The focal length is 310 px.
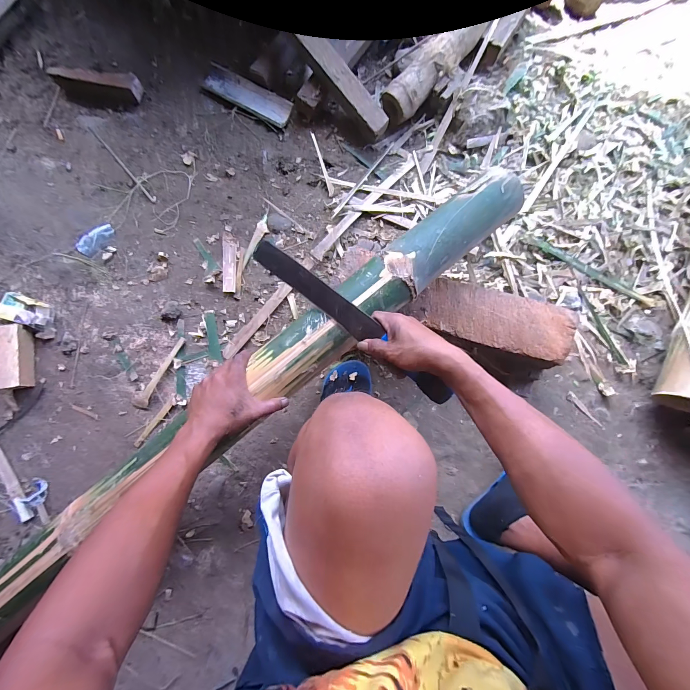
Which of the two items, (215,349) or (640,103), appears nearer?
(215,349)

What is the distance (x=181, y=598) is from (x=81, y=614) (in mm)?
484

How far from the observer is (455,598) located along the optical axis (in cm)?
33.7

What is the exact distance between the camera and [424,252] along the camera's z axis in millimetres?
480

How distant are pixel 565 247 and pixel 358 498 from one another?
30.26 inches

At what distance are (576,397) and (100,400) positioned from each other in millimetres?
1010

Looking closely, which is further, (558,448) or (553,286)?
(553,286)

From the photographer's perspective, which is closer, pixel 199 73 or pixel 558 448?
pixel 558 448

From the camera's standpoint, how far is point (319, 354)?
1.574 feet

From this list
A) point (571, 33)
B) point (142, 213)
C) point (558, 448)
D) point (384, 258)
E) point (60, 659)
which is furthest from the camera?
point (571, 33)

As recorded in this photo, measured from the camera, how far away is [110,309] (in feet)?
2.24

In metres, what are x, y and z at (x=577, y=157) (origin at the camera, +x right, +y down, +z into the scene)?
(0.564, -0.454, 0.751)

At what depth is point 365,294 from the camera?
0.48m

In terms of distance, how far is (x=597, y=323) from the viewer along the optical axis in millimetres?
700

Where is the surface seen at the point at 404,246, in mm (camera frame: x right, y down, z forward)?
(93, -155, 486)

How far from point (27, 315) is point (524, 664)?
0.99 metres

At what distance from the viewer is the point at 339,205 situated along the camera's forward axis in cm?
71.8

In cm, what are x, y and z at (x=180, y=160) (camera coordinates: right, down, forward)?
(-40.5, -45.6, 76.1)

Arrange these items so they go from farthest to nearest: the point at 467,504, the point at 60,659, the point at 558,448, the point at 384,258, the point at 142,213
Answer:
1. the point at 142,213
2. the point at 467,504
3. the point at 384,258
4. the point at 558,448
5. the point at 60,659

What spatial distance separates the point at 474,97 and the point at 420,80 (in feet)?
0.43

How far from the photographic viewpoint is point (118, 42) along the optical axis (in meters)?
0.82

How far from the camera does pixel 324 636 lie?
0.784 ft

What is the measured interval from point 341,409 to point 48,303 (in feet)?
2.57
